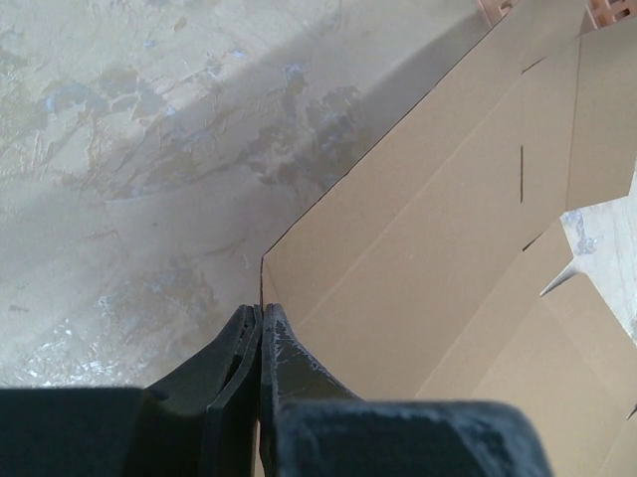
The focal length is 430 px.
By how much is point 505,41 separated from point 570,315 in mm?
320

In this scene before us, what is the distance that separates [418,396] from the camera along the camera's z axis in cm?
34.9

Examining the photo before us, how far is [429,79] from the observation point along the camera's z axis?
0.42m

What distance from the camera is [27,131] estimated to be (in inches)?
10.89

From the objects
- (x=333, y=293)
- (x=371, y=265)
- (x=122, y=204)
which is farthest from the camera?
(x=122, y=204)

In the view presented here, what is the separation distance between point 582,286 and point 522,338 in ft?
0.33

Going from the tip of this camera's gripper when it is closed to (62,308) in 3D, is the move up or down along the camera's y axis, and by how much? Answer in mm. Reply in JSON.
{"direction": "down", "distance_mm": 21}

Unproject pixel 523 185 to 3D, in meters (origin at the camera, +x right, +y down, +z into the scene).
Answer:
(0.174, -0.045, 0.378)

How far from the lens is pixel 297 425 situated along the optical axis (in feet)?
0.10

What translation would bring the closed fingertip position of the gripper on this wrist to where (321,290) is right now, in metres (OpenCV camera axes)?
(0.021, -0.002, 0.058)

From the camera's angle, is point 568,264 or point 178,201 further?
point 568,264

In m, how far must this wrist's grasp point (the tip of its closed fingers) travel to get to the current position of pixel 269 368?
0.06

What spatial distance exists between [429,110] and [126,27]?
23.6 centimetres

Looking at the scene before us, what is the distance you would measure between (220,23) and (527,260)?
0.35m

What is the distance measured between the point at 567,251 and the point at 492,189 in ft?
0.64

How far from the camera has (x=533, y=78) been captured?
32.2cm

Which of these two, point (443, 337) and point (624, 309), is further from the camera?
point (624, 309)

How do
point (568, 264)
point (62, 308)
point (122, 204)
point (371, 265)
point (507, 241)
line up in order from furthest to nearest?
point (568, 264), point (507, 241), point (122, 204), point (62, 308), point (371, 265)

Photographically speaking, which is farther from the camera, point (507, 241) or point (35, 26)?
point (507, 241)

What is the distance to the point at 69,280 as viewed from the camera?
28.0 cm

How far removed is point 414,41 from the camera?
1.372ft

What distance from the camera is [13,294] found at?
26.5cm

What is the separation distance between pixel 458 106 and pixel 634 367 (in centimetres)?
42.8

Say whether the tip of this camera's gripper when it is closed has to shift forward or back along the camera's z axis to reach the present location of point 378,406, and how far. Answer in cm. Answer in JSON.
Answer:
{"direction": "back", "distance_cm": 11.4}

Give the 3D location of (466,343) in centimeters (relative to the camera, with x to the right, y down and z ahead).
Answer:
(12.9, 9.3, 38.6)

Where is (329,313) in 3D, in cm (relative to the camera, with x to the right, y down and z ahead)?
(0.5, 3.8, 21.8)

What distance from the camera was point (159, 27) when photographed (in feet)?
1.05
